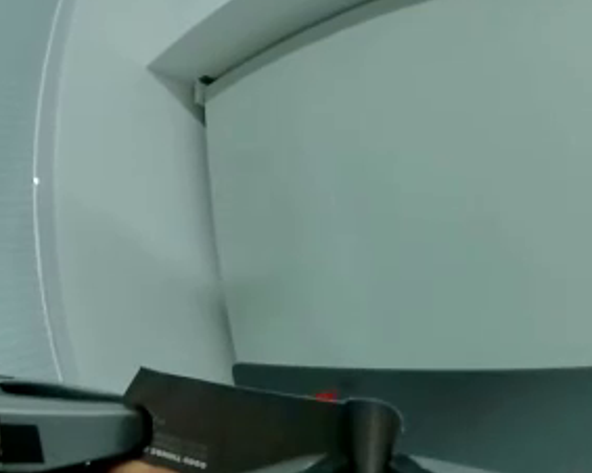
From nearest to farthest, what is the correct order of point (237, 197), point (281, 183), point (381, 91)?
point (381, 91)
point (281, 183)
point (237, 197)

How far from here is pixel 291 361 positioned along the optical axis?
2.375 feet

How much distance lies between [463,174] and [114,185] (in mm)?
751

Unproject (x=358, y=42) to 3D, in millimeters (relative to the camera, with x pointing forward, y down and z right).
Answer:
(642, -421, 117)

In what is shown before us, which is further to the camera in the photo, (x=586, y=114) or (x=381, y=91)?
(x=381, y=91)

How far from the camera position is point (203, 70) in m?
0.897

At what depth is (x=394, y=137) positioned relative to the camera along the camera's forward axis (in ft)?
1.930

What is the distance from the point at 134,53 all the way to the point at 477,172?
35.92 inches

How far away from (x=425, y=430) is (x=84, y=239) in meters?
0.754

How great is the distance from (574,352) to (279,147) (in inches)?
29.23

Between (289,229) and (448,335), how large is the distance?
41.6cm

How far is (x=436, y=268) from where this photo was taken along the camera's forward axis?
530mm

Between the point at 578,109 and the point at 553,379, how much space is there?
44.7 centimetres

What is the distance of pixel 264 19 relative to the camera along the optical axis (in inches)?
28.57

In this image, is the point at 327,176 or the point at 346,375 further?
the point at 327,176

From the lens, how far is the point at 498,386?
298 millimetres

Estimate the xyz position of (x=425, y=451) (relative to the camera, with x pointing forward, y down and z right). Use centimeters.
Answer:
(35.0, 30.2, 17.5)

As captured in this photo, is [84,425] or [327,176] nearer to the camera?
[84,425]

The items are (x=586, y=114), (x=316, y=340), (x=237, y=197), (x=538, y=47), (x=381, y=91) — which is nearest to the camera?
(x=586, y=114)

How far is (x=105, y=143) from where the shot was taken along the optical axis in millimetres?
736

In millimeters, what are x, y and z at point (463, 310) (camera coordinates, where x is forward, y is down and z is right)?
(494, 126, 296)

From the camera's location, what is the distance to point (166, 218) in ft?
2.717

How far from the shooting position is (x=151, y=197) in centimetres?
81.0
